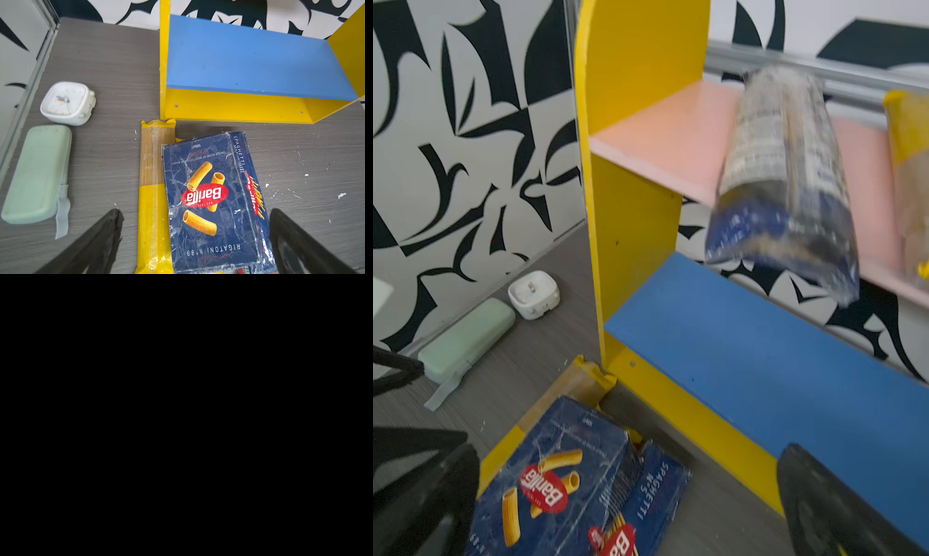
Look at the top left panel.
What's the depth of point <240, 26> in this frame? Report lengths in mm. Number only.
389
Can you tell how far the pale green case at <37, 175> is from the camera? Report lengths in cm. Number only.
30.6
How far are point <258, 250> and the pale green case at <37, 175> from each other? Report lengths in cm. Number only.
40.0
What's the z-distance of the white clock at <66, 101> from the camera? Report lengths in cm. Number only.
37.0
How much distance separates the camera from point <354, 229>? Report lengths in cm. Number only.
38.4
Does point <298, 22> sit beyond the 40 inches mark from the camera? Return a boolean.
false
